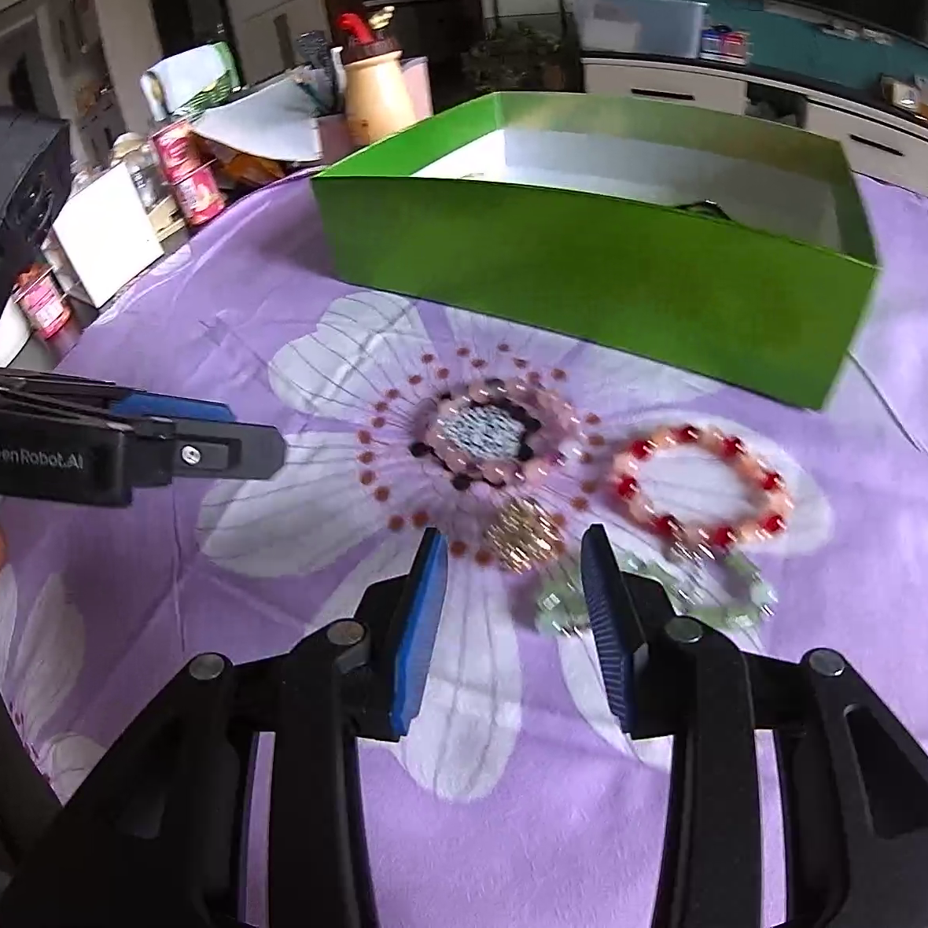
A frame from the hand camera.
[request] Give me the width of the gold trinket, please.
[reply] ~2.5 cm.
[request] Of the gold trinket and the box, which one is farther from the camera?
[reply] The box.
